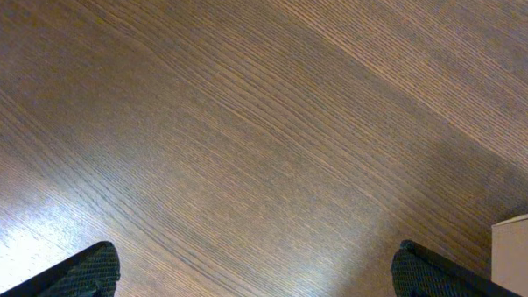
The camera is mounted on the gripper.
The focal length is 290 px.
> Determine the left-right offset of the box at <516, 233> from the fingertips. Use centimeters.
21.6 centimeters right
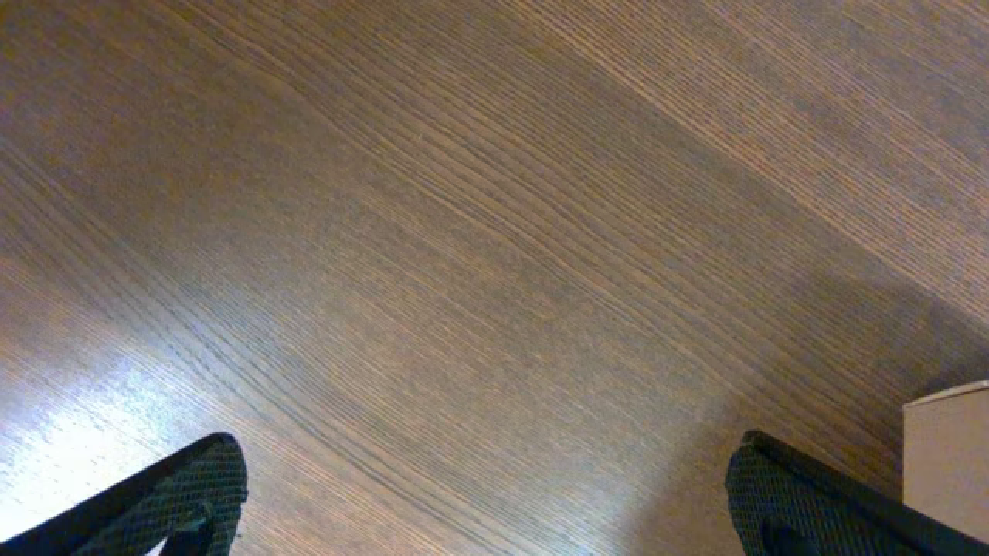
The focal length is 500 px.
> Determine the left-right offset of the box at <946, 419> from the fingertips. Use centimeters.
22.0 centimeters right
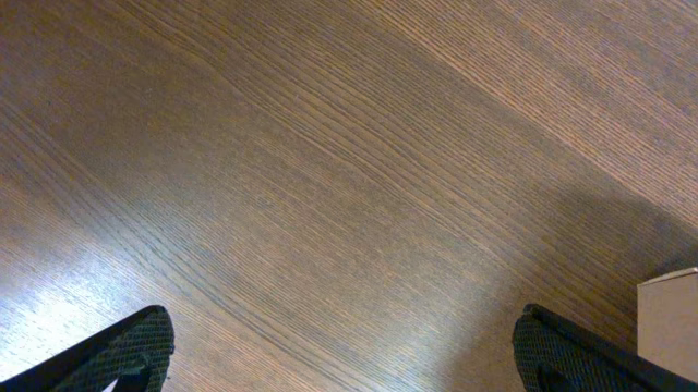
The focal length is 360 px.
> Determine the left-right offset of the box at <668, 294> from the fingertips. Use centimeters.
22.0 centimeters right
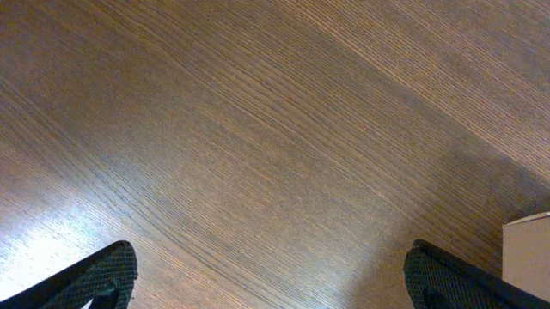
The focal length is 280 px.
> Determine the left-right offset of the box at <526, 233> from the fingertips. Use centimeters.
21.8 centimeters right
